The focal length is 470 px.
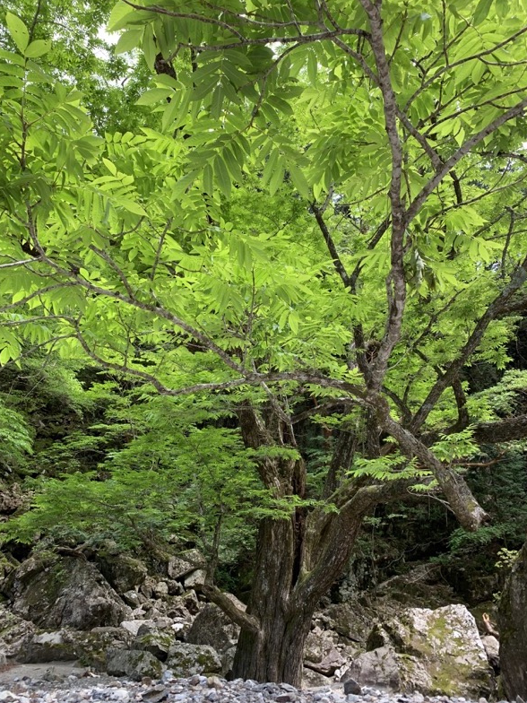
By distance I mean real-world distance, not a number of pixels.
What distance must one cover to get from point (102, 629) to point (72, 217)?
892 cm

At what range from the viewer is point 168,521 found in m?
7.02

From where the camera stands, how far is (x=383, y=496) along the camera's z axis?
5.62 m

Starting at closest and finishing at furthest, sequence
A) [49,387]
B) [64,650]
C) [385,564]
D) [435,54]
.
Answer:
[435,54], [64,650], [49,387], [385,564]

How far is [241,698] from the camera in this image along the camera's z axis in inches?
167

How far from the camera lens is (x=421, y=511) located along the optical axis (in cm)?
1334

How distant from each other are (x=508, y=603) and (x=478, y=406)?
2275 millimetres

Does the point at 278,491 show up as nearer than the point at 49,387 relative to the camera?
Yes

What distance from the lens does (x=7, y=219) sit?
1.94 meters

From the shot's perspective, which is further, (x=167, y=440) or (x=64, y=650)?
(x=64, y=650)

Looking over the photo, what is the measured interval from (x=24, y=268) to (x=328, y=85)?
162cm

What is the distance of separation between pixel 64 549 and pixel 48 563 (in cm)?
45

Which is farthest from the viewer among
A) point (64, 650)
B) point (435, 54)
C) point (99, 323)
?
point (64, 650)

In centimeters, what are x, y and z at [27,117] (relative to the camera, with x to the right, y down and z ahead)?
(-85, -84, 169)

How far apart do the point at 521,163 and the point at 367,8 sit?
5011mm

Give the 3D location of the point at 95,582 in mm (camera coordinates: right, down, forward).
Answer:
(-3453, 4746, 9625)

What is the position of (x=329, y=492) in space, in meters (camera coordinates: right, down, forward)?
(1.00, 2.15, 7.12)

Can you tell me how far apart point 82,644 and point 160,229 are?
799cm

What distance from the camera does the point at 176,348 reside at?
526cm

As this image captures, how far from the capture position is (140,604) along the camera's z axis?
10.0m

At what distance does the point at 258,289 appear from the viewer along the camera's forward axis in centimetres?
288

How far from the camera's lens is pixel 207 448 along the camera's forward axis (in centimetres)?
578
